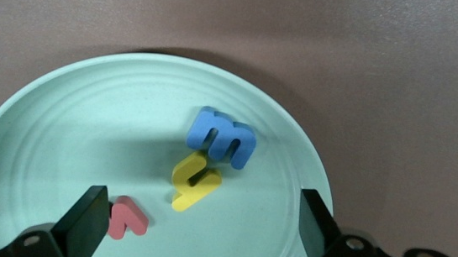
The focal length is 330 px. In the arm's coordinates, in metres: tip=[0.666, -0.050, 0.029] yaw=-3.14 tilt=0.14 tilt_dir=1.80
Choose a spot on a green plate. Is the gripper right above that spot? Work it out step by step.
Green plate: at (103, 120)
Spot straight below the gripper: (206, 181)
Error right in the picture ~ -0.056 m
Error up in the picture ~ 0.036 m
Picture right, in the arm's axes = (cos(yaw), sin(yaw)) = (cos(-3.14), sin(-3.14)) = (-1.000, -0.002)
Picture up, in the arm's axes = (-sin(yaw), cos(yaw)) = (0.002, -1.000)
Move = error right * picture right + error up * picture up = -0.056 * (-1.000, -0.002) + 0.036 * (0.002, -1.000) = (0.056, -0.036) m
New position = tip + move = (0.666, -0.050) + (0.056, -0.036) = (0.722, -0.086) m
Length of the move = sqrt(0.056**2 + (-0.036)**2) = 0.067 m
Lined up (within 0.02 m)? 0.067 >= 0.02, so no
